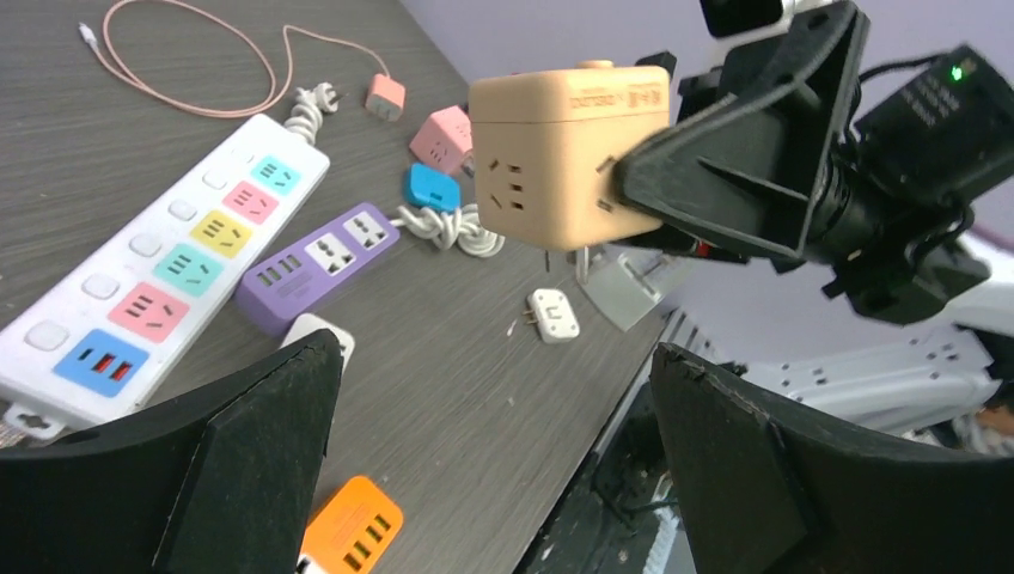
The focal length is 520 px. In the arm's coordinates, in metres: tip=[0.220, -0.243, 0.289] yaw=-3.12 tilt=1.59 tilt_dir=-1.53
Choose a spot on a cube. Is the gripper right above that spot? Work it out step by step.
Cube: at (556, 157)
Spot straight below the gripper: (242, 560)
Error right in the image ≈ -0.004 m
Error up in the image ≈ 0.050 m
Image right, in the arm's axes = (cos(yaw), sin(yaw)) = (cos(-3.12), sin(-3.12)) = (-1.000, -0.022)
Image up, in the arm's axes = (-sin(yaw), cos(yaw)) = (0.022, -1.000)
Move = error right × image right + error up × image up = -0.004 × (-1.000, -0.022) + 0.050 × (0.022, -1.000) = (0.005, -0.050) m
New position = tip + move = (0.220, -0.243) + (0.005, -0.050) = (0.225, -0.293) m
Distance to move = √(0.005² + (-0.050)²) = 0.050 m
Lined up (within 0.02 m)? 0.050 ≥ 0.02, so no
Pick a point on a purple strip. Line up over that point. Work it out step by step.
Purple strip: at (317, 256)
Spot straight below the gripper: (242, 560)
Error right in the image ≈ -0.021 m (measured parallel to the ground, though from here the point appears right of the landing spot)
Error up in the image ≈ 0.223 m
Image right, in the arm's axes = (cos(yaw), sin(yaw)) = (cos(-3.12), sin(-3.12)) = (-1.000, -0.022)
Image up, in the arm's axes = (-sin(yaw), cos(yaw)) = (0.022, -1.000)
Move = error right × image right + error up × image up = -0.021 × (-1.000, -0.022) + 0.223 × (0.022, -1.000) = (0.026, -0.223) m
New position = tip + move = (0.220, -0.243) + (0.026, -0.223) = (0.246, -0.466) m
Distance to move = √(0.026² + (-0.223)²) = 0.225 m
Already lined up (within 0.02 m)? 0.225 ≥ 0.02, so no
